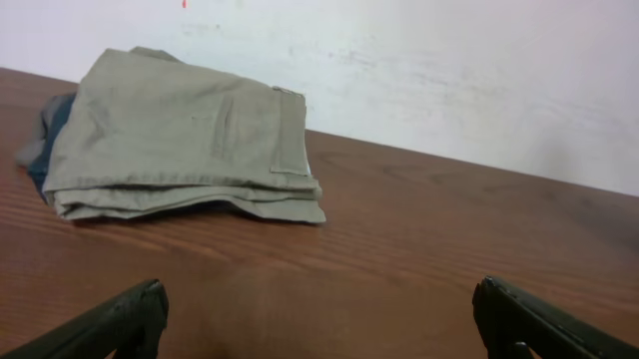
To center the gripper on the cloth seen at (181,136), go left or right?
left

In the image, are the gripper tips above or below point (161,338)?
above

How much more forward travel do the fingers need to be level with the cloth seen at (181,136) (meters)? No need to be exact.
0.27m

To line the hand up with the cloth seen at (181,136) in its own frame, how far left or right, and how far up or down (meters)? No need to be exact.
left: 0.15m, then down: 0.04m

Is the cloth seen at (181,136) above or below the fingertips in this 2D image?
above

